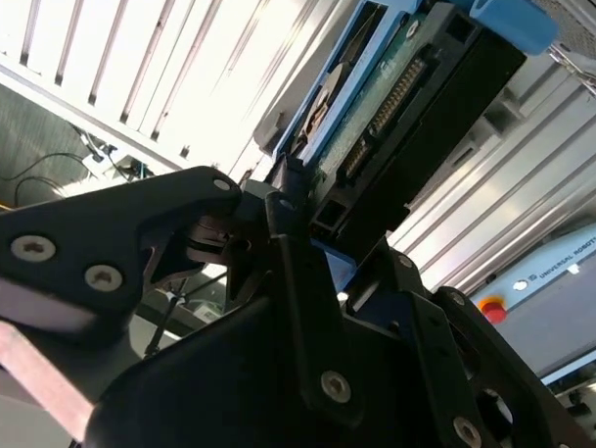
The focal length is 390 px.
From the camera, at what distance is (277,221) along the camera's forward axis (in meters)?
0.106

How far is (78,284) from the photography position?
65mm

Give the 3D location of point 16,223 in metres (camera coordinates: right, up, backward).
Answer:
(-0.050, 0.000, -0.069)

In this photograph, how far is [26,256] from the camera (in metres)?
0.064

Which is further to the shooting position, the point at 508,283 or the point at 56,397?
the point at 508,283

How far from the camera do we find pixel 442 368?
0.082 meters

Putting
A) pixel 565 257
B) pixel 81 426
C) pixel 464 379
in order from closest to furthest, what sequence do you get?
1. pixel 81 426
2. pixel 464 379
3. pixel 565 257

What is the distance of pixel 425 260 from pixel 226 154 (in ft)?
1.003

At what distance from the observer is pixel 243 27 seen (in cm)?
39.6

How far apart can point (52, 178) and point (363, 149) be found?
1717 millimetres

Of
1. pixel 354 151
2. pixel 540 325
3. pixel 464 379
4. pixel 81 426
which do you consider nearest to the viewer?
pixel 81 426

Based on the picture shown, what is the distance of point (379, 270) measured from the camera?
4.92 inches

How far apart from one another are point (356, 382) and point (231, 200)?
60 millimetres

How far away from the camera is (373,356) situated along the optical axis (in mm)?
84

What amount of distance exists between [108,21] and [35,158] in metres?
1.329

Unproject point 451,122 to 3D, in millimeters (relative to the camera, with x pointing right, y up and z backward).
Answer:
(41, 27, -102)

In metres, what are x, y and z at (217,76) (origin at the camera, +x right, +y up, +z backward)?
(-0.089, 0.162, -0.427)

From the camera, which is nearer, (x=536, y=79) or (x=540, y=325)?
(x=536, y=79)

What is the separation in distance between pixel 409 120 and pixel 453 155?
13.97 inches

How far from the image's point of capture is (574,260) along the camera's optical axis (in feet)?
1.576

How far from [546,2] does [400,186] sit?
22.8 cm

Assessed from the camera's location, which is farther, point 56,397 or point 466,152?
point 466,152

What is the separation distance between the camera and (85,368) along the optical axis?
0.063 m
